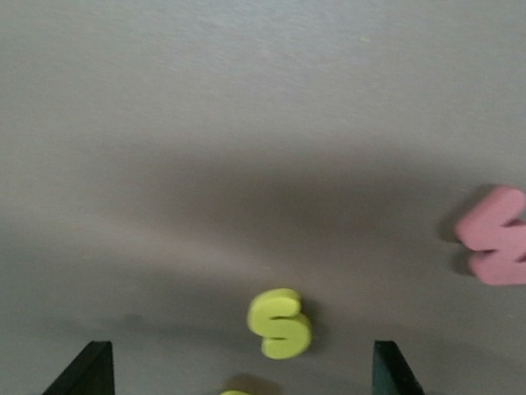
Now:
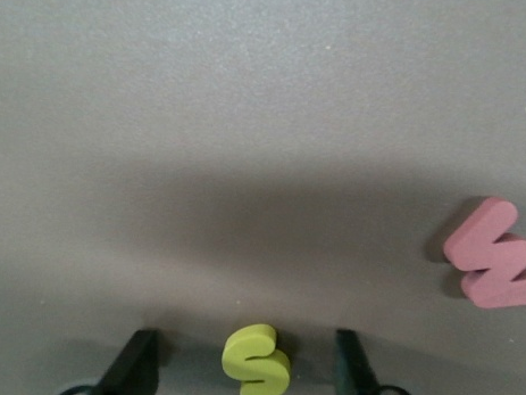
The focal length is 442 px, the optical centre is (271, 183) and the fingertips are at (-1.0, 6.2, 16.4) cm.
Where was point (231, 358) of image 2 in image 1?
[256, 316]
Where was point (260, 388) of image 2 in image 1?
[282, 345]
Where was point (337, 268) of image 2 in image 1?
[358, 242]
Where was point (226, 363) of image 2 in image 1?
[251, 320]
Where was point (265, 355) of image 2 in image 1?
[288, 316]
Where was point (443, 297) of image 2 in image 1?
[452, 274]
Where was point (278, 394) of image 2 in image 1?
[299, 351]
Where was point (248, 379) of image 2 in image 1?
[271, 336]
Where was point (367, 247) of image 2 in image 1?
[387, 225]
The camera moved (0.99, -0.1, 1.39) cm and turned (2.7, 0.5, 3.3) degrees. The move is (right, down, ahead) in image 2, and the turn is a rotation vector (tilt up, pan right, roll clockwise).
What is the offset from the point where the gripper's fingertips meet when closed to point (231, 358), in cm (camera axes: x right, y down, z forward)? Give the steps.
Same point in image 1: (256, 316)
Lens distortion: small
With the camera's turn undone = (256, 316) rotated by (-2.7, -0.5, -3.3) degrees = (260, 340)
Disparity in x = 260 − 231 = 29 px
Pixels from centre = 260 − 271 = -11 px
Depth = (focal length × move right − pixels from centre × move ahead) / disparity = (442 × 0.99 − (-11) × 1.39) / 29 = (437.58 − (-15.29)) / 29 = 452.87 / 29 = 15.6 cm
Right of the camera = (x − centre x) × depth / focal length = (231 − 271) × 15.6 / 442 = -1.4 cm
Down from the camera = (y − centre y) × depth / focal length = (358 − 183) × 15.6 / 442 = 6.2 cm
From the fingertips = (right, down, depth) − fingertips = (-1.4, 6.2, 15.6) − (-1.0, 6.2, 16.4) = (-0.4, 0.0, -0.8) cm
Between the fingers? yes
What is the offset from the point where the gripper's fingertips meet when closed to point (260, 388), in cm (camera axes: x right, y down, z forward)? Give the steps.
Same point in image 1: (282, 345)
Lens distortion: small
With the camera's turn undone = (282, 345) rotated by (-2.7, -0.5, -3.3) degrees = (288, 368)
Disparity in x = 288 − 260 = 28 px
Pixels from centre = 288 − 271 = 17 px
Depth = (focal length × move right − pixels from centre × move ahead) / disparity = (442 × 0.99 − 17 × 1.39) / 28 = (437.58 − 23.63) / 28 = 413.95 / 28 = 14.8 cm
Right of the camera = (x − centre x) × depth / focal length = (260 − 271) × 14.8 / 442 = -0.4 cm
Down from the camera = (y − centre y) × depth / focal length = (388 − 183) × 14.8 / 442 = 6.9 cm
From the fingertips = (right, down, depth) − fingertips = (-0.4, 6.9, 14.8) − (-1.0, 6.2, 16.4) = (0.6, 0.7, -1.6) cm
Between the fingers? yes
